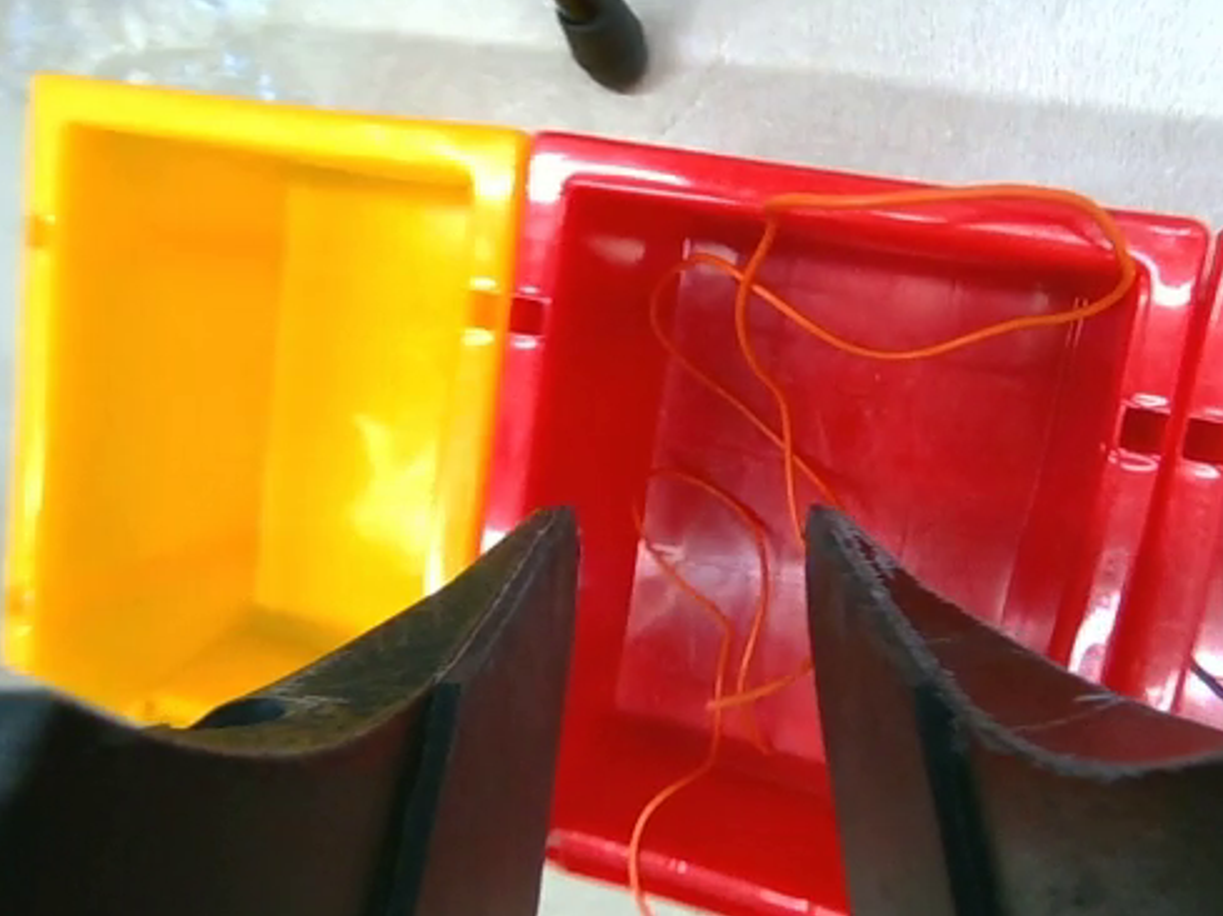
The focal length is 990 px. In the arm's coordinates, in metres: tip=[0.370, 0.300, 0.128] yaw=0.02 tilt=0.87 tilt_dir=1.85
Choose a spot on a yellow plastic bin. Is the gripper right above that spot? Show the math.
Yellow plastic bin: pixel (266, 306)
Spot straight below the gripper: (811, 462)
Offset right in the image ≈ -0.158 m
Offset up in the image ≈ 0.041 m
Image right, in the arm's axes = (cos(yaw), sin(yaw)) = (cos(0.02), sin(0.02)) = (1.000, 0.020)
Image up, in the arm's axes = (-sin(yaw), cos(yaw)) = (-0.020, 1.000)
Move = offset right × image right + offset up × image up = -0.158 × (1.000, 0.020) + 0.041 × (-0.020, 1.000) = (-0.159, 0.038) m
Target = tip + move = (0.370, 0.300) + (-0.159, 0.038) = (0.211, 0.338) m
Length of the move = √((-0.159)² + 0.038²) = 0.163 m
Lined up (within 0.02 m)? 0.163 ≥ 0.02, so no
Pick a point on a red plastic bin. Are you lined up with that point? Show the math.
Red plastic bin: pixel (1001, 459)
Spot straight below the gripper: (811, 462)
Offset right in the image ≈ 0.046 m
Offset up in the image ≈ 0.002 m
Image right, in the arm's axes = (cos(yaw), sin(yaw)) = (cos(0.02), sin(0.02)) = (1.000, 0.020)
Image up, in the arm's axes = (-sin(yaw), cos(yaw)) = (-0.020, 1.000)
Move = offset right × image right + offset up × image up = 0.046 × (1.000, 0.020) + 0.002 × (-0.020, 1.000) = (0.046, 0.003) m
Target = tip + move = (0.370, 0.300) + (0.046, 0.003) = (0.416, 0.303) m
Length of the move = √(0.046² + 0.003²) = 0.046 m
Lined up (within 0.02 m)? 0.046 ≥ 0.02, so no
